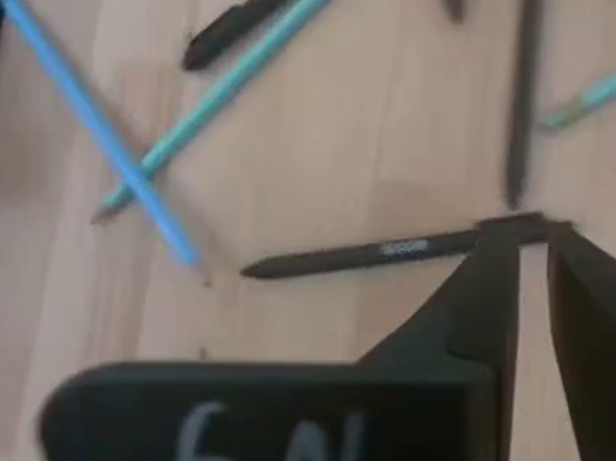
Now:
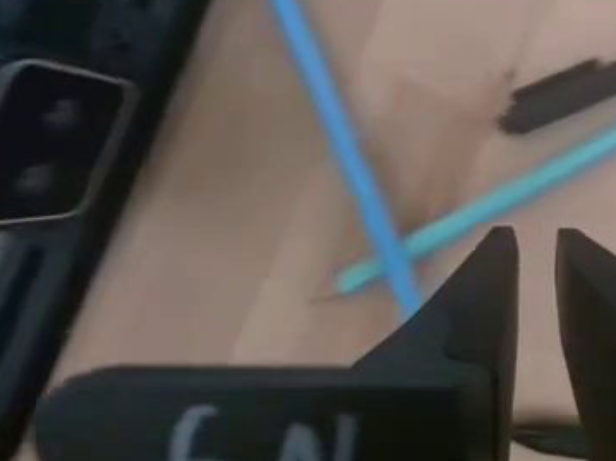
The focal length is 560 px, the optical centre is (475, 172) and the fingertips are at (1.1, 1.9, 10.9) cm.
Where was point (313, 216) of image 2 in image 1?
[80, 167]
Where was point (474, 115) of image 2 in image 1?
[172, 66]
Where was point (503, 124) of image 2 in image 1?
[188, 65]
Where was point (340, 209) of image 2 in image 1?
[96, 156]
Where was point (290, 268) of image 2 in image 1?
[73, 208]
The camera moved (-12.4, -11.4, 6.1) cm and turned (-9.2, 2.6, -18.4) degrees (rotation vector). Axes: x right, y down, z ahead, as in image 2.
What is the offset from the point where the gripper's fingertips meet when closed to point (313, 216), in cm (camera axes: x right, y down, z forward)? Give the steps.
Same point in image 1: (80, 167)
Lens distortion: small
Corrected for the turn = (80, 167) rotated by (9.2, -2.6, 18.4) degrees = (65, -62)
Shift in y = -62 - 216 = -278 px
Pixels from centre = -62 - 172 = -234 px
Depth = (focal length * move down - pixels from centre * move ahead) / shift = (560 * (-11.4) - (-234) * 6.1) / (-278) = (-6384 - (-1427.4)) / (-278) = -4956.6 / (-278) = 17.8 cm
Right of the camera = (x - centre x) * depth / focal length = (313 - 475) * 17.8 / 560 = -5.1 cm
Down from the camera = (y - centre y) * depth / focal length = (216 - 172) * 17.8 / 560 = 1.4 cm
Offset = (right, down, depth) - fingertips = (-5.1, 1.4, 17.8) - (1.1, 1.9, 10.9) = (-6.2, -0.5, 6.9) cm
Between the fingers? no
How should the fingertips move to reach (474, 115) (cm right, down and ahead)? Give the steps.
Same point in image 1: (172, 66)
Lens distortion: small
Corrected for the turn = (172, 66) rotated by (9.2, -2.6, 18.4) degrees = (188, -138)
Shift in x = 188 - 474 = -286 px
Pixels from centre = 188 - 475 = -287 px
Depth = (focal length * move right - pixels from centre * move ahead) / shift = (560 * (-12.4) - (-287) * 6.1) / (-286) = (-6944 - (-1750.7)) / (-286) = -5193.3 / (-286) = 18.2 cm
Right of the camera = (x - centre x) * depth / focal length = (474 - 475) * 18.2 / 560 = 0.0 cm
Down from the camera = (y - centre y) * depth / focal length = (115 - 172) * 18.2 / 560 = -1.9 cm
Offset = (right, down, depth) - fingertips = (0.0, -1.9, 18.2) - (1.1, 1.9, 10.9) = (-1.1, -3.8, 7.3) cm
Between the fingers? no
